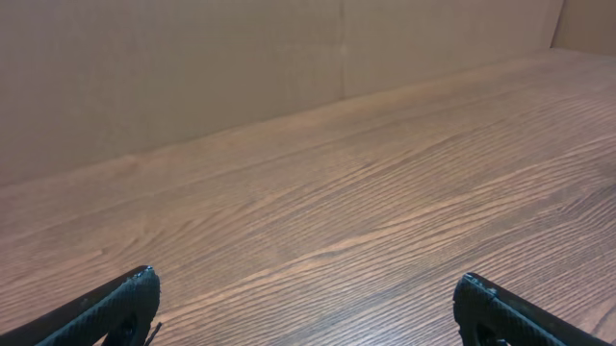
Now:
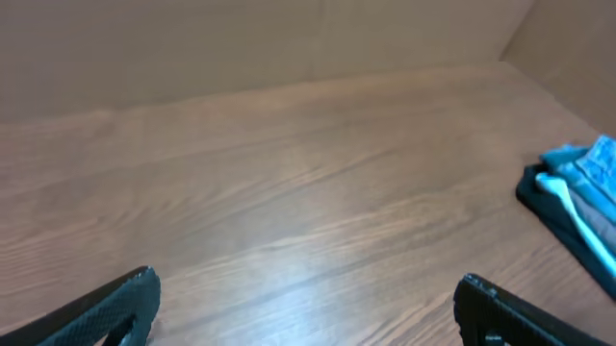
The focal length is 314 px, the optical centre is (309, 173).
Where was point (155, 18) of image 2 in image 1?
[172, 42]
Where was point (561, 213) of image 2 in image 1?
out of view
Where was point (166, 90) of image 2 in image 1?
[192, 126]
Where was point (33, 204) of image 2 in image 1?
[32, 245]
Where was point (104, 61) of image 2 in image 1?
[125, 97]
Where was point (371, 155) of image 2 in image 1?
[436, 142]
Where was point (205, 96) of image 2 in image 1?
[233, 128]
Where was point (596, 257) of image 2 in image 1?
out of view
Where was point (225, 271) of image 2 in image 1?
[266, 290]
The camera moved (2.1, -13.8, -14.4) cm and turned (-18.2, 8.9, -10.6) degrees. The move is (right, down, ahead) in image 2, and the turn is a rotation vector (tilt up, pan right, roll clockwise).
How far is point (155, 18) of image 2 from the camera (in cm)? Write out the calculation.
Match in image 1: (172, 42)
Lens distortion: small
Without the rotation = (172, 42) rotated by (18.2, -8.9, 10.6) degrees = (113, -160)
Parallax in y = -160 − 18 = -178 px
Pixels from centre = -160 − 173 = -333 px
Depth = (focal length × move down − pixels from centre × move ahead) / parallax = (314 × (-13.8) − (-333) × (-14.4)) / (-178) = (-4333.2 − 4795.2) / (-178) = -9128.4 / (-178) = 51.3 cm
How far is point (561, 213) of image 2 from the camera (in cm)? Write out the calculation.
Match in image 1: out of view, so can't triangulate
Estimated depth ≈ 57.6 cm
